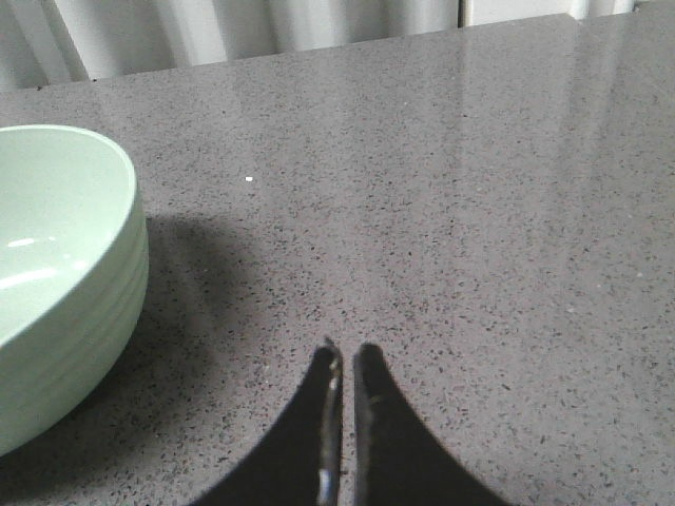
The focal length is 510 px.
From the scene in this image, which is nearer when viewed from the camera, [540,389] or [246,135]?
[540,389]

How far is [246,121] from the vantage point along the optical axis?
48.1 cm

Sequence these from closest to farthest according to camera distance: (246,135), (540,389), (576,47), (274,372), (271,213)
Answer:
(540,389), (274,372), (271,213), (246,135), (576,47)

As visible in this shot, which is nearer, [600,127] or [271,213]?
[271,213]

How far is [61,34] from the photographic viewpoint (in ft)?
1.944

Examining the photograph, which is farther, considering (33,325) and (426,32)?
(426,32)

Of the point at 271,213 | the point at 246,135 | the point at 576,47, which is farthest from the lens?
the point at 576,47

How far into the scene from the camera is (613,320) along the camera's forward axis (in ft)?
0.876

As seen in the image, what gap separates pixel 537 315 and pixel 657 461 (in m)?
0.084

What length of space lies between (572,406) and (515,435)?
0.102 ft

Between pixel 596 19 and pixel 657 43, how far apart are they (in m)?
0.082

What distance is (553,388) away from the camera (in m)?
0.242

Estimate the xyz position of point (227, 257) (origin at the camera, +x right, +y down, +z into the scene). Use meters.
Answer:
(-0.075, 0.010, 0.339)

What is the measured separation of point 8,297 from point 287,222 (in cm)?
17.6

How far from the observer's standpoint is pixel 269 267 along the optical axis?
32.9 centimetres

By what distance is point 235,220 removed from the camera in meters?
0.369

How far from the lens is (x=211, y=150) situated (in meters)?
0.448

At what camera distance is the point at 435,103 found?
465 millimetres

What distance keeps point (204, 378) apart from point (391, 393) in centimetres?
20.2

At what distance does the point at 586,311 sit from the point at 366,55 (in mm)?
394

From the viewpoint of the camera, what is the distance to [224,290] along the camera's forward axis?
1.039 ft

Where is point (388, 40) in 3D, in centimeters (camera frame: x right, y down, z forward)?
(5.4, -23.0, 59.3)

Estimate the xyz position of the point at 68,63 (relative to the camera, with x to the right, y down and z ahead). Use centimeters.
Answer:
(-32.4, -21.1, 61.8)
